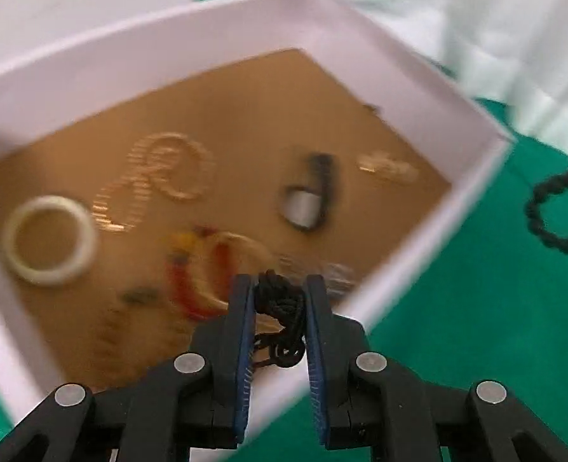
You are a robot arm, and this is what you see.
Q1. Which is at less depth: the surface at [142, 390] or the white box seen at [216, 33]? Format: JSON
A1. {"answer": "surface at [142, 390]"}

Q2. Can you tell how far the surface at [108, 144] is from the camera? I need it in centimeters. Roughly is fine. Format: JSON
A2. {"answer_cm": 33}

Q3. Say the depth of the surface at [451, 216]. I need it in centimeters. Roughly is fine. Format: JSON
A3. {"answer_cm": 28}

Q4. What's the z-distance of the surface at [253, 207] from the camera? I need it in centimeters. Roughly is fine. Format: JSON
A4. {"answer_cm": 35}

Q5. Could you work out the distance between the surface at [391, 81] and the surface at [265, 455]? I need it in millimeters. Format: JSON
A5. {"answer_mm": 413}

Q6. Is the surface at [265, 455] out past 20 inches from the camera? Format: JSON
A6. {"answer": false}

